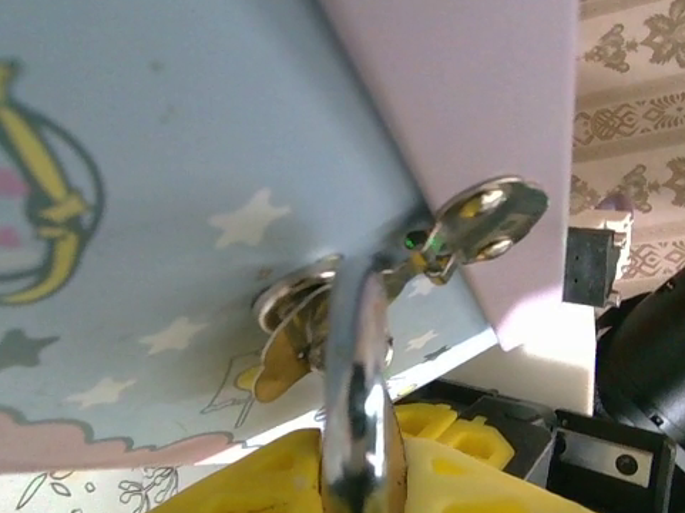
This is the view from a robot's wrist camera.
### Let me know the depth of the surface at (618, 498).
roughly 15.7 cm

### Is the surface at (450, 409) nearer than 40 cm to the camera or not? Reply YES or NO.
YES

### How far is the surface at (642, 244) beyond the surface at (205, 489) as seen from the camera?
roughly 46.8 cm

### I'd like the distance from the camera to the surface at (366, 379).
roughly 6.5 cm

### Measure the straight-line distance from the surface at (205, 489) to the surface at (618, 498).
roughly 13.5 cm

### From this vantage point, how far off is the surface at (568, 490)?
roughly 16.4 cm

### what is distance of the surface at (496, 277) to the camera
roughly 11.2 cm

